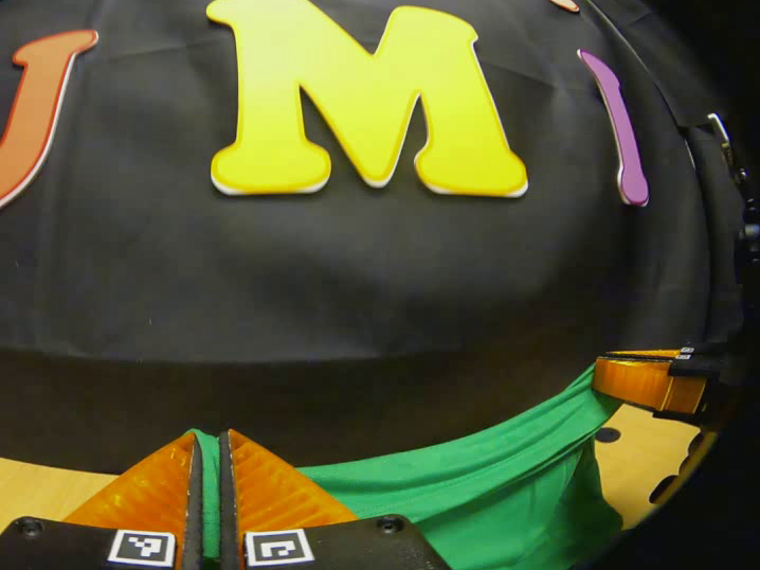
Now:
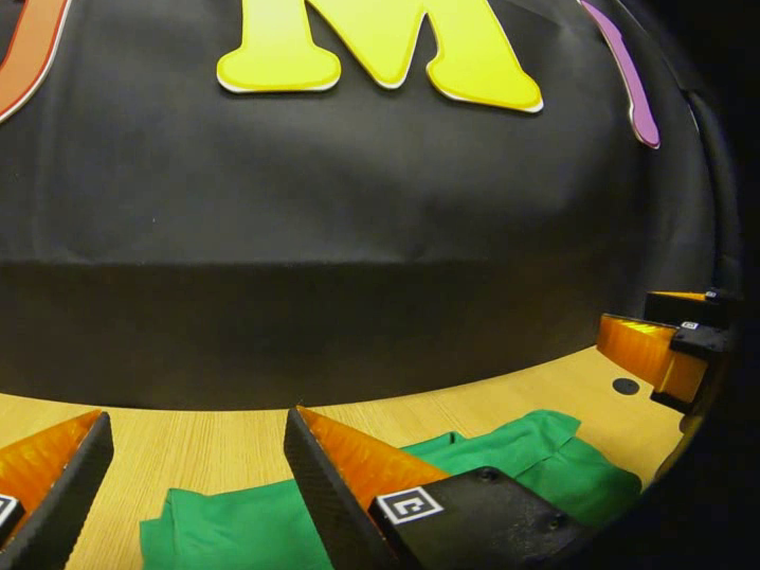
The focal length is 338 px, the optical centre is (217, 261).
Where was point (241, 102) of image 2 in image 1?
[234, 204]
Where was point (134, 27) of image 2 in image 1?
[132, 117]
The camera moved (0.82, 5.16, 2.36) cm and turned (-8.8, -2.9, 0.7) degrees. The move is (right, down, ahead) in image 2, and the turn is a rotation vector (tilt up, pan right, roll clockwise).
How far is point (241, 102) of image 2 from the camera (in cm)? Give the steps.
In image 1: (234, 204)
Lens distortion: too large to triangulate
Depth by eye: about 25.1 cm
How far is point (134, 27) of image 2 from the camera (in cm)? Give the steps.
In image 1: (132, 117)
Lens distortion: too large to triangulate
Depth by eye: about 22.9 cm
